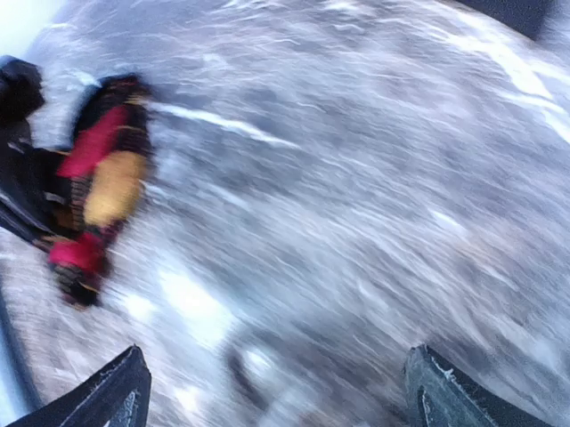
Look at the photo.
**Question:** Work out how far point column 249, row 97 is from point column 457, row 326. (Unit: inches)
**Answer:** 5.6 in.

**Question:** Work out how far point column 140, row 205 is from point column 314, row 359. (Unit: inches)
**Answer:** 4.7 in.

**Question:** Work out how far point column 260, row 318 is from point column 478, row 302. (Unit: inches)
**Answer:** 3.4 in.

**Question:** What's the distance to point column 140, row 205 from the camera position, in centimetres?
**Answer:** 15.8 cm.

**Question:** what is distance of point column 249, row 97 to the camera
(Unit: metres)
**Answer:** 0.151 m.

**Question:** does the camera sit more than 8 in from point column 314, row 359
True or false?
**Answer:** False.

